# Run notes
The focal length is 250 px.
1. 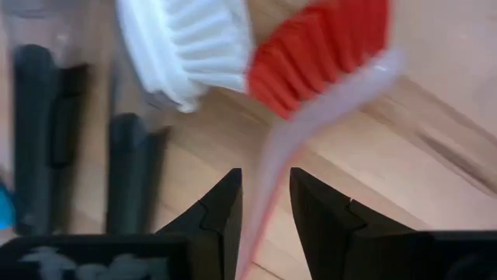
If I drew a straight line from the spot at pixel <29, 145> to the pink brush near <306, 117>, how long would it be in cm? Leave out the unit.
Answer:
15.7
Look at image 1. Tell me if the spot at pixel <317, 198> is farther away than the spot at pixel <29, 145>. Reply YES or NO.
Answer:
NO
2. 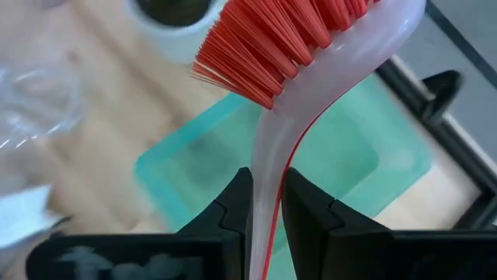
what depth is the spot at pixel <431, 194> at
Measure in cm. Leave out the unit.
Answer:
33.0
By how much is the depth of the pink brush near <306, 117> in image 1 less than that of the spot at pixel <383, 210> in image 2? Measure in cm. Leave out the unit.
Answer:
18.5
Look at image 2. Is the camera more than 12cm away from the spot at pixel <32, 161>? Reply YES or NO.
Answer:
YES
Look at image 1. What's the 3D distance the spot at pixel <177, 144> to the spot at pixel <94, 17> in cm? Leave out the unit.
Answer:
8.0
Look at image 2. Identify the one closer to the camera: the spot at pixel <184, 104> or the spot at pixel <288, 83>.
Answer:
spot at pixel <288, 83>
